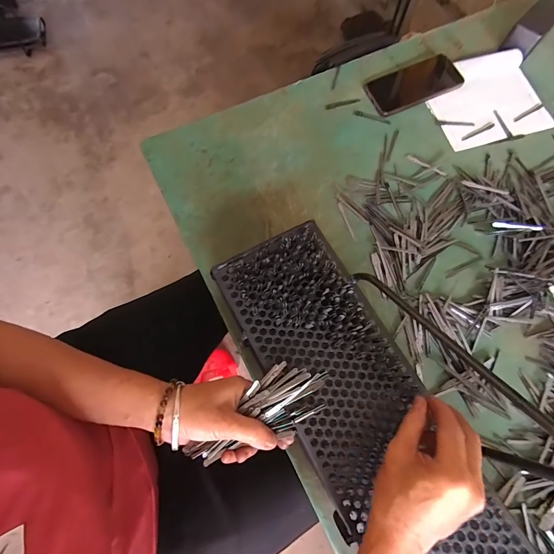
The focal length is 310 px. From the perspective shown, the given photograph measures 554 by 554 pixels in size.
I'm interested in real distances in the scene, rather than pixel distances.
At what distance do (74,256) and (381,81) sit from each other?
111.0 centimetres

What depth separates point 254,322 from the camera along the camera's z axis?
0.351 metres

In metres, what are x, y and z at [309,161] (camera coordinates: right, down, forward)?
(0.054, -0.188, 0.507)

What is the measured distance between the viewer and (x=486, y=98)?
21.50 inches

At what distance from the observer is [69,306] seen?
102.5cm

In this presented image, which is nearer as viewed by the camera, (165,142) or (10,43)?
(165,142)

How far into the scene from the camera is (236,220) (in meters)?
0.468

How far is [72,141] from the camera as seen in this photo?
1265mm

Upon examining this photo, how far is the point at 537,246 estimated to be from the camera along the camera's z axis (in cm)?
45.7

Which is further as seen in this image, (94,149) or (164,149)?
(94,149)

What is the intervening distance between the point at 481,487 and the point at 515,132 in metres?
0.567

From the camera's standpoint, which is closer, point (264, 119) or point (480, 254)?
point (480, 254)

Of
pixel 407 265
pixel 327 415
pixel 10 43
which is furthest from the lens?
pixel 10 43

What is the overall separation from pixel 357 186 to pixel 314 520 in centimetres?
49.0

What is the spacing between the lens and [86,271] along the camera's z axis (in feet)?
3.610

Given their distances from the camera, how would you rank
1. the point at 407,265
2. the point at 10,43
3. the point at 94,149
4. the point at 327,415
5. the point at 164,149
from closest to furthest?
the point at 327,415 < the point at 407,265 < the point at 164,149 < the point at 94,149 < the point at 10,43

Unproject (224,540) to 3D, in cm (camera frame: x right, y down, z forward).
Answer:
(-6.3, 31.6, 37.3)

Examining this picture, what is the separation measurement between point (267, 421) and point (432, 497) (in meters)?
0.149

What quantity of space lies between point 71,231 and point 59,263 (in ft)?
0.425

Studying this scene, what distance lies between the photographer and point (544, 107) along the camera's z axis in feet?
1.810

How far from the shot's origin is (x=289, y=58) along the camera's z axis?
4.742 ft

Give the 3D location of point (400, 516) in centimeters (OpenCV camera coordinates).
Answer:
(9.6, 18.5, 24.1)

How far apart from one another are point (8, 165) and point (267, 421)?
1543mm
